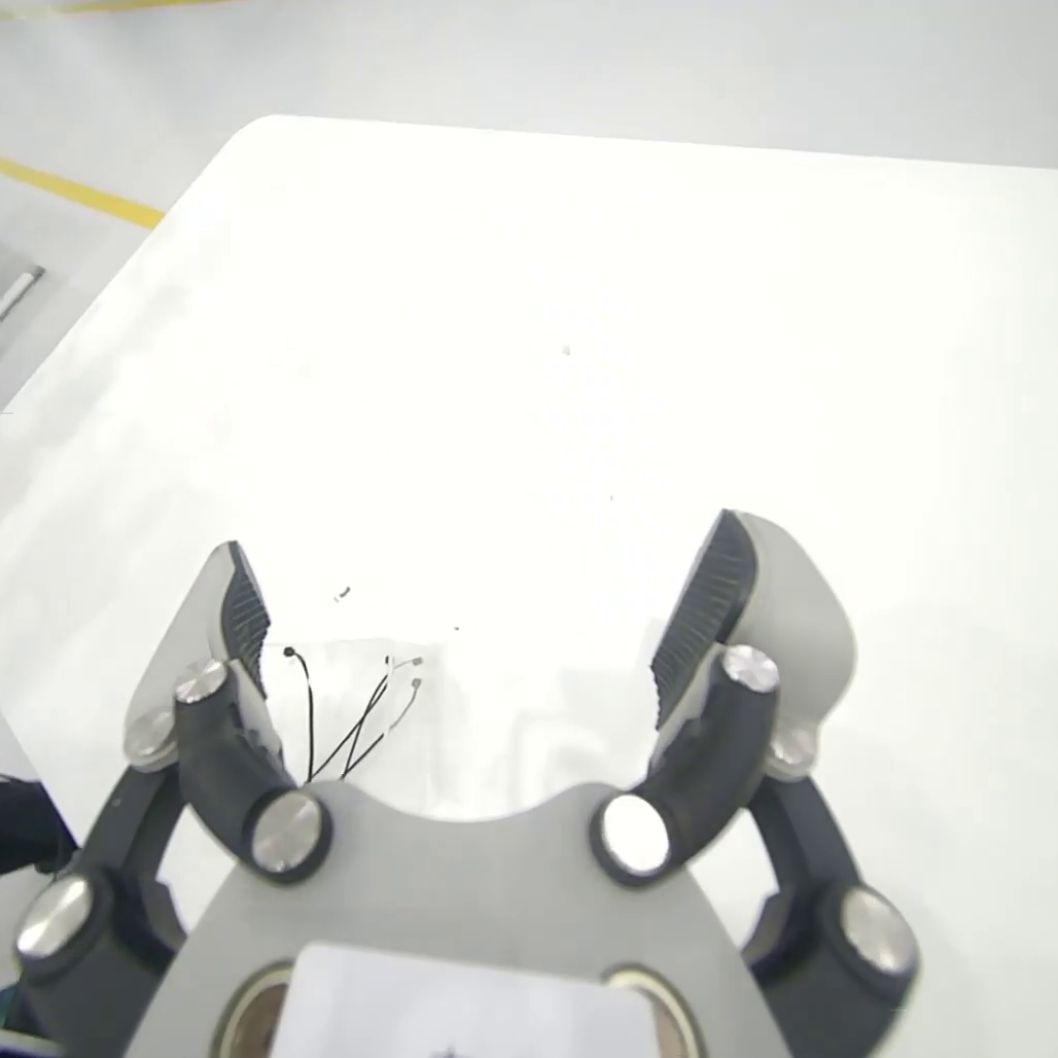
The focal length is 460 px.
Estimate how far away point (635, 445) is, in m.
0.262
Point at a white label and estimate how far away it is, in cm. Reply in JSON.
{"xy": [362, 1017], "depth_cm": 4.2}
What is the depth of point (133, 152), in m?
2.272
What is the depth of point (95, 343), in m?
0.469
